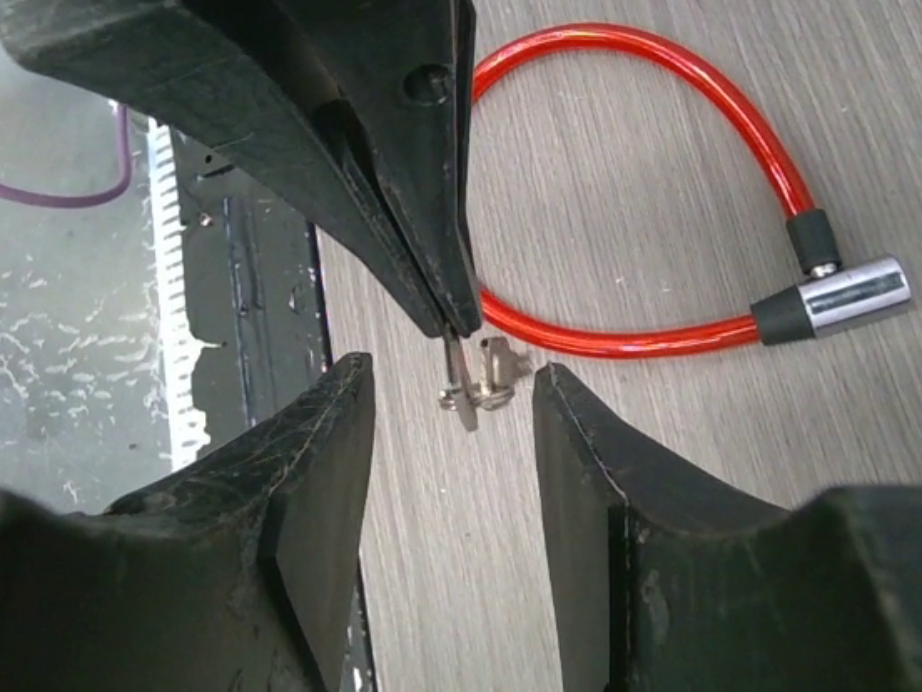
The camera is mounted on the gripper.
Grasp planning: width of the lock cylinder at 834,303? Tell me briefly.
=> Close to 2.3cm.
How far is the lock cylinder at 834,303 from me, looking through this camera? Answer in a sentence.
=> I'd estimate 29.8cm.
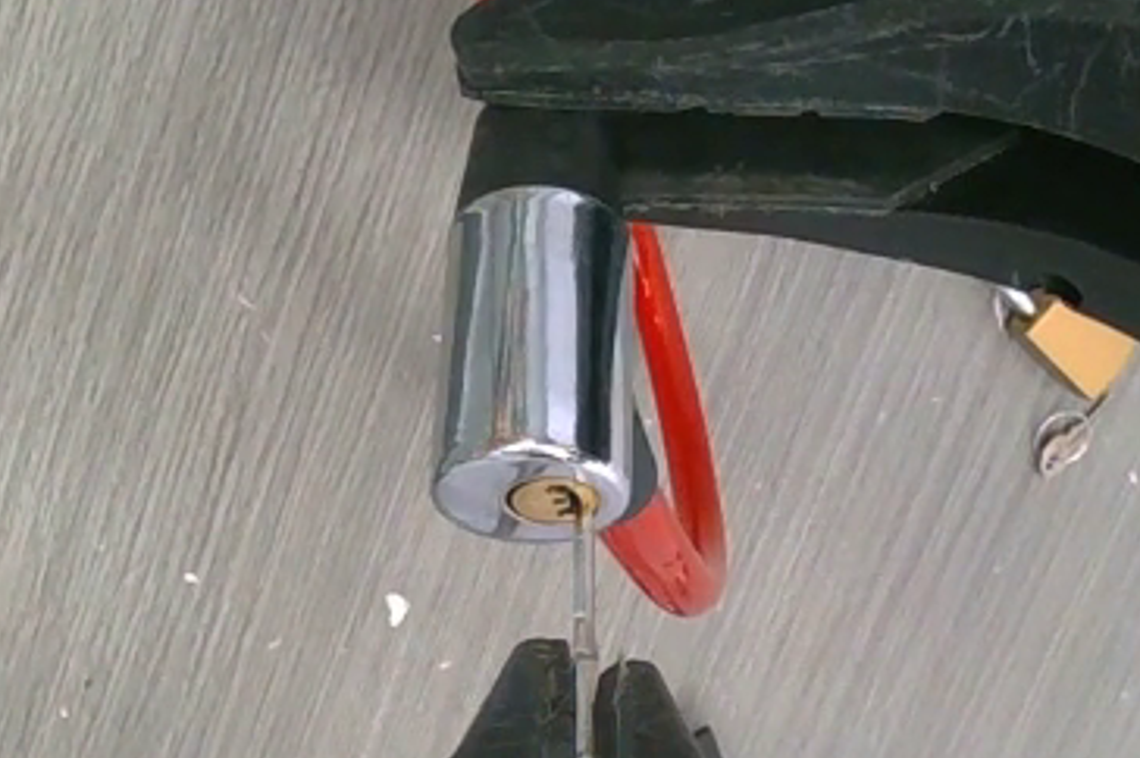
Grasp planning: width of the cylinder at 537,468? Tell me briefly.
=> Close to 2.3cm.
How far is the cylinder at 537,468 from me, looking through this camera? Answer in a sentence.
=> I'd estimate 16.0cm.
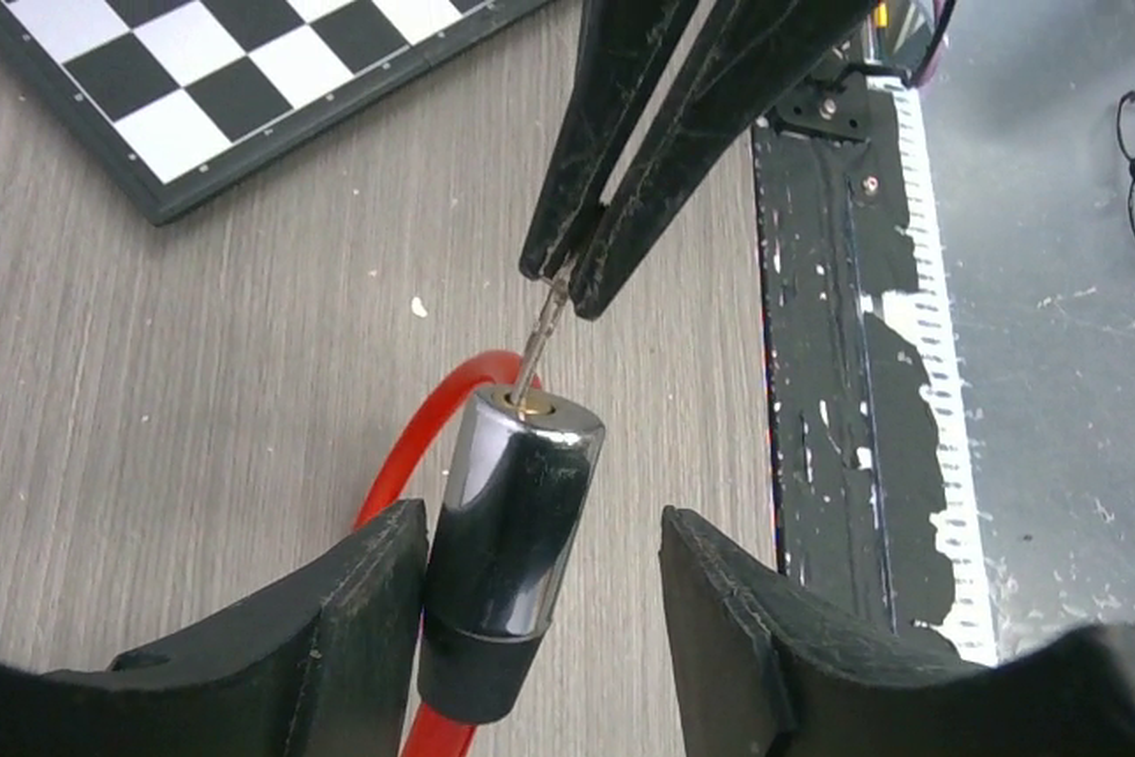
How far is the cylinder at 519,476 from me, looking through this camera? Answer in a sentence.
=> I'd estimate 12.1cm.
